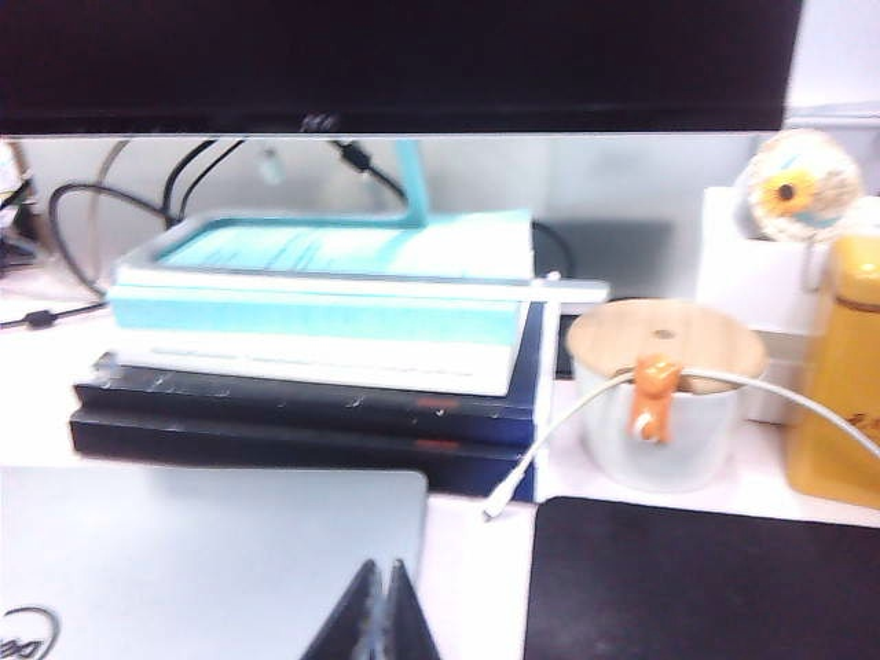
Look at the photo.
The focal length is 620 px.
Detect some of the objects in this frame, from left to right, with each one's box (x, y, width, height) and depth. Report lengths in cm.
1. black monitor: [0, 0, 802, 135], 38.6 cm
2. silver laptop: [0, 465, 426, 195], 29.6 cm
3. black cable: [0, 301, 106, 29], 56.2 cm
4. dark blue book: [70, 406, 455, 90], 34.7 cm
5. black cable: [330, 140, 77, 64], 47.8 cm
6. black mouse pad: [525, 498, 355, 162], 29.6 cm
7. black cable: [532, 220, 44, 58], 56.2 cm
8. white box: [696, 187, 133, 149], 36.6 cm
9. sunflower ball ornament: [742, 129, 122, 113], 34.6 cm
10. yellow container: [786, 235, 94, 274], 31.1 cm

